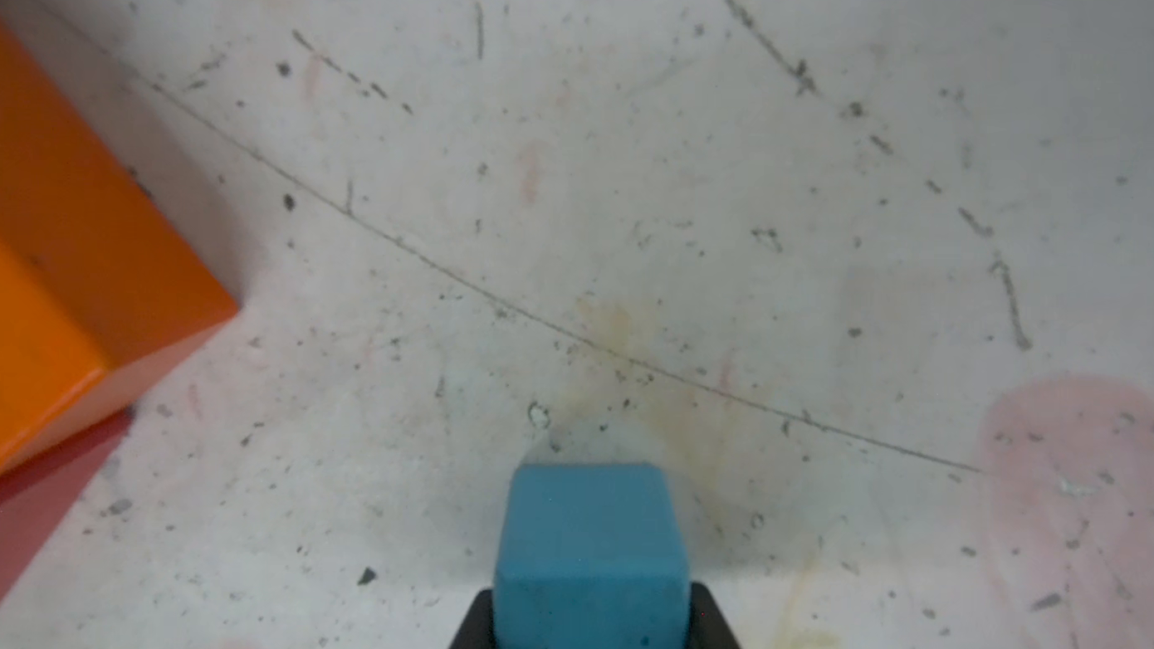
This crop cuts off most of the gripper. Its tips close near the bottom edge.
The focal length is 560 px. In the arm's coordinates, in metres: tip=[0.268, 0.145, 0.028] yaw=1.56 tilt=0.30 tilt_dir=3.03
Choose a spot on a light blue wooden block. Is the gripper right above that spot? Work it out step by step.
Light blue wooden block: at (589, 591)
Where the gripper would land: (584, 623)
Error right in the picture ~ 0.001 m
Error up in the picture ~ 0.016 m
Picture right, in the arm's axes = (cos(yaw), sin(yaw)) = (cos(1.56), sin(1.56)) = (0.011, 1.000)
Picture up, in the arm's axes = (-sin(yaw), cos(yaw)) = (-1.000, 0.011)
Move = error right * picture right + error up * picture up = 0.001 * (0.011, 1.000) + 0.016 * (-1.000, 0.011) = (-0.016, 0.001) m
New position = tip + move = (0.268, 0.145) + (-0.016, 0.001) = (0.252, 0.146) m
Length of the move = sqrt((-0.016)**2 + 0.001**2) = 0.016 m
Lined up (within 0.02 m)? 0.016 < 0.02, so yes
